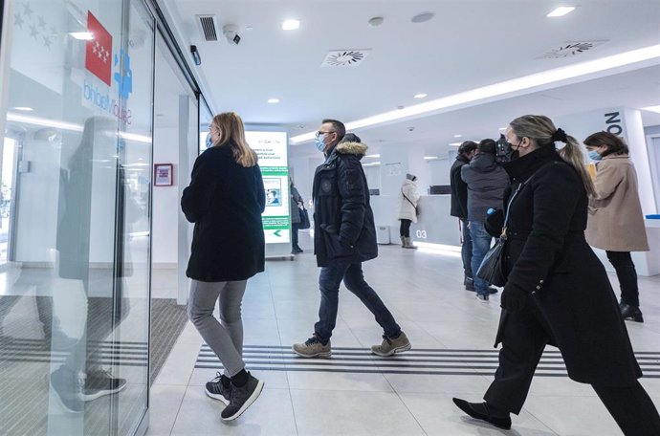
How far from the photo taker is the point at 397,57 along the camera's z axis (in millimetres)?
4254

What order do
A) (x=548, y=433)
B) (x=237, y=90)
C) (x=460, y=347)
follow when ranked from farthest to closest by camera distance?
(x=237, y=90)
(x=460, y=347)
(x=548, y=433)

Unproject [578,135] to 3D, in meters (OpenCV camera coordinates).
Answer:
(4.49, -1.50, 6.35)

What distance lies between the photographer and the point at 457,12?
330 cm

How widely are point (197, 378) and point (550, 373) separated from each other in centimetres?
219

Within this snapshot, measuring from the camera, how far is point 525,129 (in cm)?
152

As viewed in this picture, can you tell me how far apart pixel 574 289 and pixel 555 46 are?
4.01 metres

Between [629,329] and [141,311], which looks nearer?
[141,311]

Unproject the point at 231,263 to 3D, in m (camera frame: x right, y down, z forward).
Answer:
(-0.46, 0.21, 1.64)

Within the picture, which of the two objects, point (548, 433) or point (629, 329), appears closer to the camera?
point (548, 433)

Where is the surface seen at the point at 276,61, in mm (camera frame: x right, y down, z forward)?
(-639, -1881, 4223)

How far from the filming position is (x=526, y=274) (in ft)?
4.38

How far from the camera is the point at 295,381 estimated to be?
205 centimetres

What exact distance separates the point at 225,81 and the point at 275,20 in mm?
1684

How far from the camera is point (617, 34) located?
12.9ft

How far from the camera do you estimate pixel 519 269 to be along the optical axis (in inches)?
53.6

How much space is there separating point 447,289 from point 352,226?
8.68 ft

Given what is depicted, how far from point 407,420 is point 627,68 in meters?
5.37

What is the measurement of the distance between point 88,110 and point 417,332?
263 centimetres

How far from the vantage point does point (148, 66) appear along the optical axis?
180 cm

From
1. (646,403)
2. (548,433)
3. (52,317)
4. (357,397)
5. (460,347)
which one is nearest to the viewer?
(52,317)

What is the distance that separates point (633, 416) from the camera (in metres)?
1.24

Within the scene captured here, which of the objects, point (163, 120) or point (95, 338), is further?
point (163, 120)
